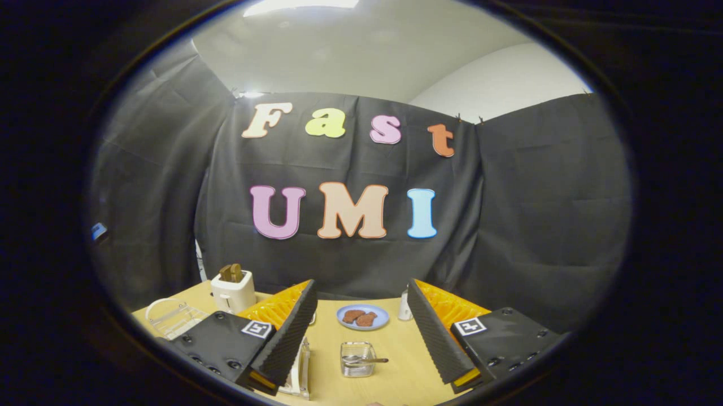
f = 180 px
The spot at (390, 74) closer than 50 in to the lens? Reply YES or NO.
NO.
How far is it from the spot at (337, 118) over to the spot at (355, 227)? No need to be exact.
The actual distance between the spot at (337, 118) and the spot at (355, 227) is close to 32 in.
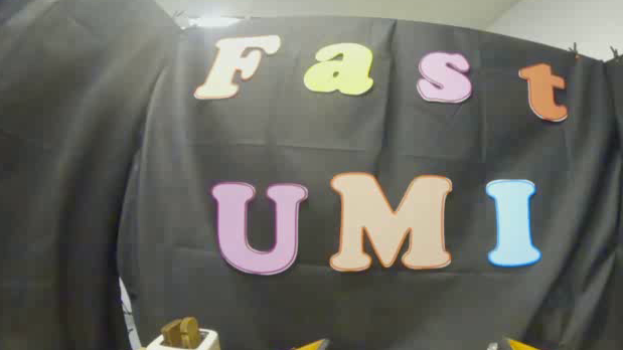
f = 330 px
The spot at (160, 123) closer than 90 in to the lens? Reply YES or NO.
YES.
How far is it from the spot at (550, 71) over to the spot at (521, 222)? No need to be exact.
The actual distance between the spot at (550, 71) and the spot at (521, 222) is close to 31 in.
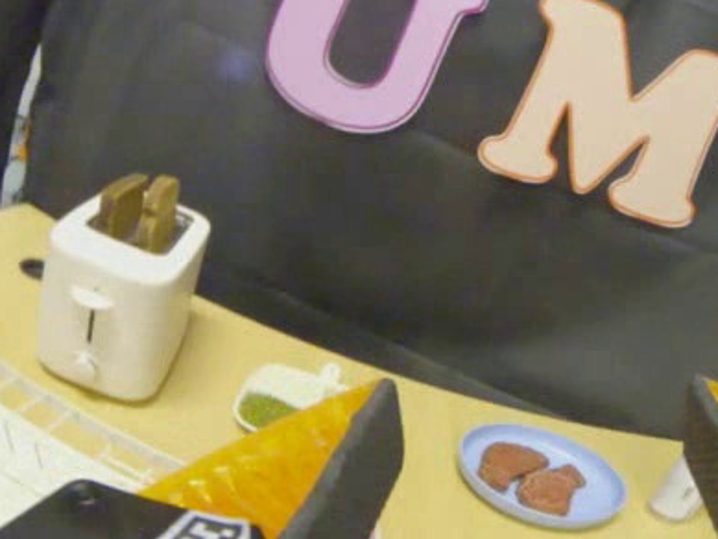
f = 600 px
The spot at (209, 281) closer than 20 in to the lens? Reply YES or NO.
NO.
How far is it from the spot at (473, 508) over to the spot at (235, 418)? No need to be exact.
The actual distance between the spot at (473, 508) and the spot at (235, 418) is close to 11 in.
